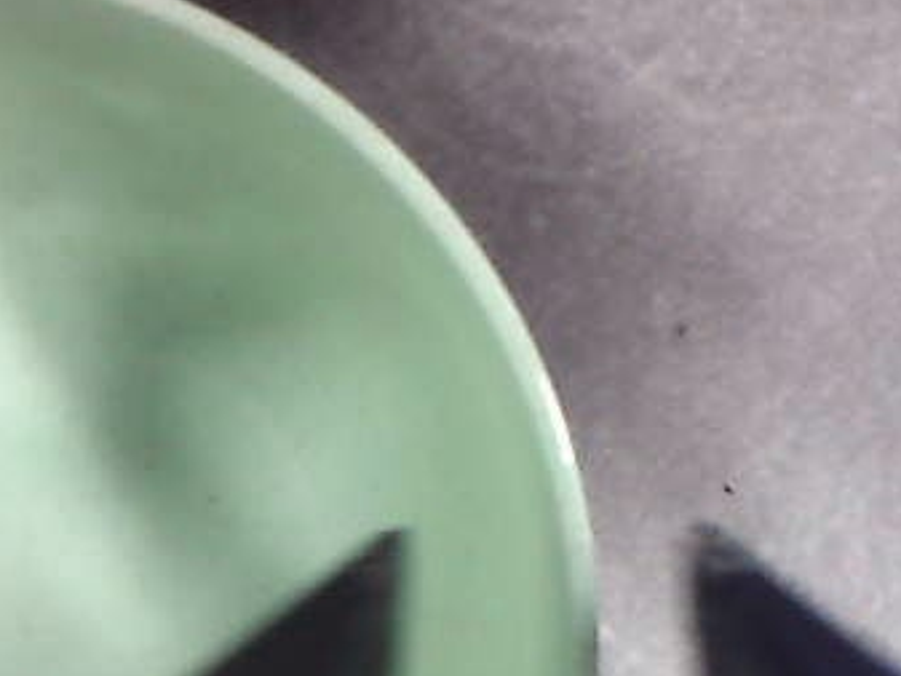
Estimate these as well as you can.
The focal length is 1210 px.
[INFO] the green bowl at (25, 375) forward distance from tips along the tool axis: 6.9cm
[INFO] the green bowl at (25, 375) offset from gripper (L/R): 8.6cm to the left
